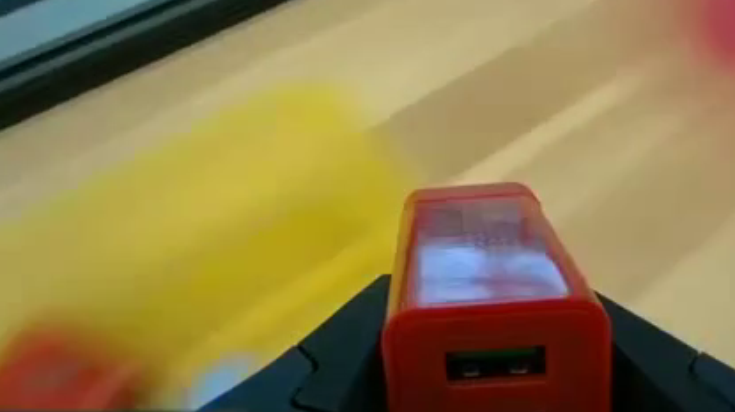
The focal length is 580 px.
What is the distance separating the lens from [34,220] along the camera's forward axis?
26.0cm

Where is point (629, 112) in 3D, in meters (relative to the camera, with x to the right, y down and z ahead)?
(0.138, -0.050, 0.290)

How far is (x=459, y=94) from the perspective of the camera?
11.64 inches

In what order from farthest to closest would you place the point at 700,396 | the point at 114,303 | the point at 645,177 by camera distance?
the point at 645,177 > the point at 114,303 > the point at 700,396

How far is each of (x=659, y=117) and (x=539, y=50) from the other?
74 millimetres

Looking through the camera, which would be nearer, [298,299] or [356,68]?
[298,299]

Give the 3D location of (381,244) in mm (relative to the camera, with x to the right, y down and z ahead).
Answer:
(7, 17, 253)

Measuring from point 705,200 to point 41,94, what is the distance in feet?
1.059

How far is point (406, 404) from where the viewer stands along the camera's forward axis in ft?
0.223

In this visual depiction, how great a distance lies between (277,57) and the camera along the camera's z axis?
0.308 m

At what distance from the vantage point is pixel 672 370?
0.066 metres

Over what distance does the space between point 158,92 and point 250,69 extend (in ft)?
0.152

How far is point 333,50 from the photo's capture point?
310mm

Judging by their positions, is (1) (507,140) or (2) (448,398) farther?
(1) (507,140)

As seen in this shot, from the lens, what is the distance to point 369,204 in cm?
26.3

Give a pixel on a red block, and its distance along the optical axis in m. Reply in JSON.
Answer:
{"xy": [498, 340], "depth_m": 0.065}

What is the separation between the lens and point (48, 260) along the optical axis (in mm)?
250

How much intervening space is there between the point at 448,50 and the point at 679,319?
0.585ft
